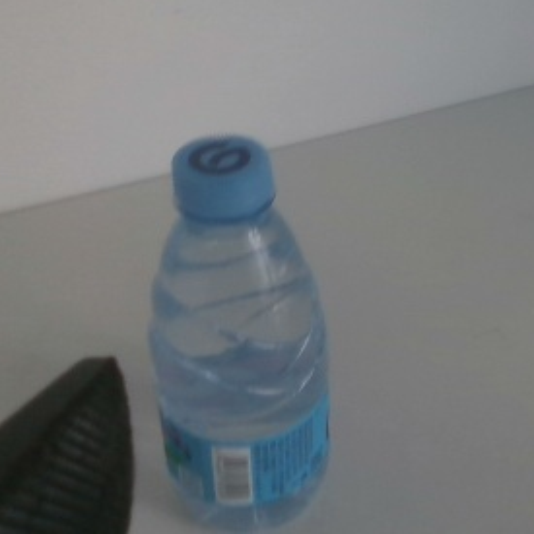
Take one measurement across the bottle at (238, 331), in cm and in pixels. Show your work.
True size ≈ 6.3 cm
Endpoints: (150, 344), (323, 320)
Size in pixels = sqrt((323 - 150)^2 + (344 - 320)^2) = 175 px
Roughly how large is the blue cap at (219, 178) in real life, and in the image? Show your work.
True size ≈ 3.1 cm
Endpoints: (173, 184), (270, 173)
Size in pixels = sqrt((270 - 173)^2 + (184 - 173)^2) = 98 px
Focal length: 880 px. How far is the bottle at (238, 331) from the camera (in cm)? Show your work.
Distance = focal length * true size / size in pixels = 880 * 6.3 / 175 = 31.7 cm
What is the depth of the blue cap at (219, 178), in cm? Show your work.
Distance = focal length * true size / size in pixels = 880 * 3.1 / 98 = 27.8 cm
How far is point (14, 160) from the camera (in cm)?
50.8
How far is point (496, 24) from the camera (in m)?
0.627
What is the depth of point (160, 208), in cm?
53.3
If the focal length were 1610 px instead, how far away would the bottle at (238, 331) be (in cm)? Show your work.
Distance = focal length * true size / size in pixels = 1610 * 6.3 / 175 = 58.0 cm
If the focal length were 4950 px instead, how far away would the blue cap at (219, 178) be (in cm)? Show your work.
Distance = focal length * true size / size in pixels = 4950 * 3.1 / 98 = 156.6 cm
